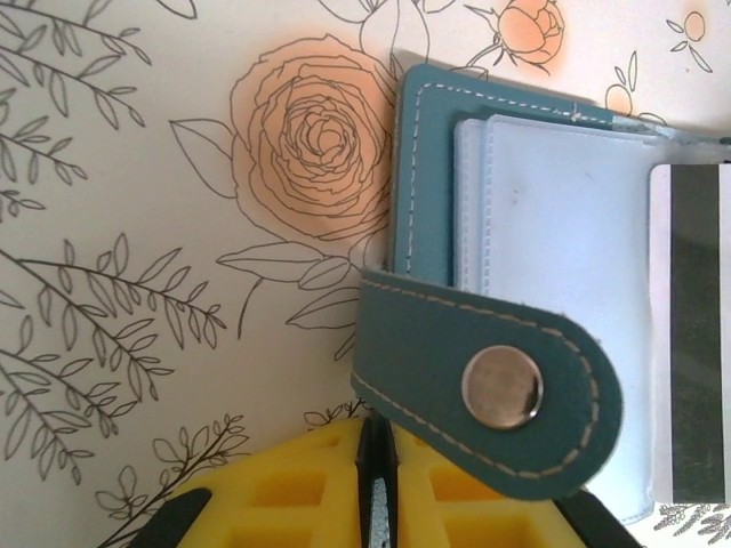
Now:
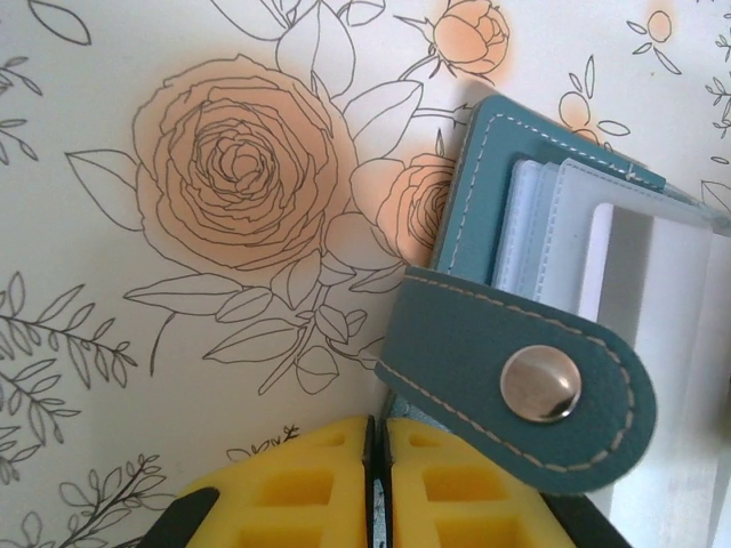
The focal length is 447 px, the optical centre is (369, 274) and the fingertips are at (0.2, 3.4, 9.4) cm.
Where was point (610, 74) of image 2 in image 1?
[651, 69]
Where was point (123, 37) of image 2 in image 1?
[225, 12]
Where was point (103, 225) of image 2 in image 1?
[201, 191]
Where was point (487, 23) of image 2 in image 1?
[545, 16]
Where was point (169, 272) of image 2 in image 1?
[258, 239]
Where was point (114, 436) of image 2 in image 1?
[203, 396]
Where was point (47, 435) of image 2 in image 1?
[143, 392]
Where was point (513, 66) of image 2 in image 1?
[566, 58]
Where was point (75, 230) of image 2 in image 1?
[176, 195]
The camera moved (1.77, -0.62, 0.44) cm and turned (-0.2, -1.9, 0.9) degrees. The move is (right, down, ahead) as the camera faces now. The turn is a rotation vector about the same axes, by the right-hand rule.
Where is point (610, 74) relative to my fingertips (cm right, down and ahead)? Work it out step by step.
In image 1: (651, 69)
Lens distortion: small
Corrected for the turn = (651, 69) rotated by (0.2, 1.9, -0.9) degrees = (669, 58)
Disparity in x = 669 − 610 = 59 px
Pixels from centre = 669 − 369 = 300 px
Depth = (focal length × move right − pixels from centre × move ahead) ÷ disparity = (447 × 1.77 − 300 × 0.44) ÷ 59 = (791.19 − 132) ÷ 59 = 659.19 ÷ 59 = 11.2 cm
Right of the camera = (x − centre x) × depth ÷ focal length = (610 − 369) × 11.2 ÷ 447 = 6.0 cm
Down from the camera = (y − centre y) × depth ÷ focal length = (74 − 274) × 11.2 ÷ 447 = -5.0 cm
From the fingertips = (right, down, depth) − fingertips = (6.0, -5.0, 11.2) − (0.2, 3.4, 9.4) = (5.8, -8.4, 1.8) cm
Between the fingers? no
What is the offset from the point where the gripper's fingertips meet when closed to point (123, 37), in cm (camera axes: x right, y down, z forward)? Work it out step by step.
In image 1: (225, 12)
Lens distortion: small
Corrected for the turn = (225, 12) rotated by (0.2, 1.9, -0.9) degrees = (237, 15)
Disparity in x = 237 − 123 = 114 px
Pixels from centre = 237 − 369 = -132 px
Depth = (focal length × move right − pixels from centre × move ahead) ÷ disparity = (447 × 1.77 − (-132) × 0.44) ÷ 114 = (791.19 − (-58.08)) ÷ 114 = 849.27 ÷ 114 = 7.4 cm
Right of the camera = (x − centre x) × depth ÷ focal length = (123 − 369) × 7.4 ÷ 447 = -4.1 cm
Down from the camera = (y − centre y) × depth ÷ focal length = (37 − 274) × 7.4 ÷ 447 = -3.9 cm
From the fingertips = (right, down, depth) − fingertips = (-4.1, -3.9, 7.4) − (0.2, 3.4, 9.4) = (-4.3, -7.3, -2.0) cm
Between the fingers? no
